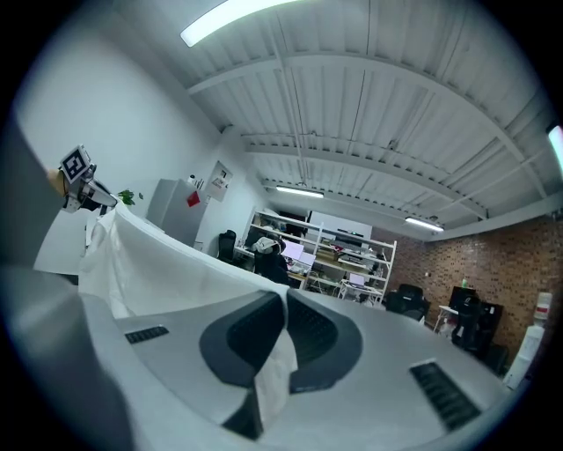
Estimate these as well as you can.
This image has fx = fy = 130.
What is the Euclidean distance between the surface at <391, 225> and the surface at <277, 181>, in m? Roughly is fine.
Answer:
3.6 m
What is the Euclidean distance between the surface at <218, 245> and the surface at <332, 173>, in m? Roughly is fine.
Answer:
2.7 m
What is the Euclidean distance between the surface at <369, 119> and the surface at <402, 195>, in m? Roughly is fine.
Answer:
2.0 m
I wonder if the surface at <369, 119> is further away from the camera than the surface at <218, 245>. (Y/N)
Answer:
N
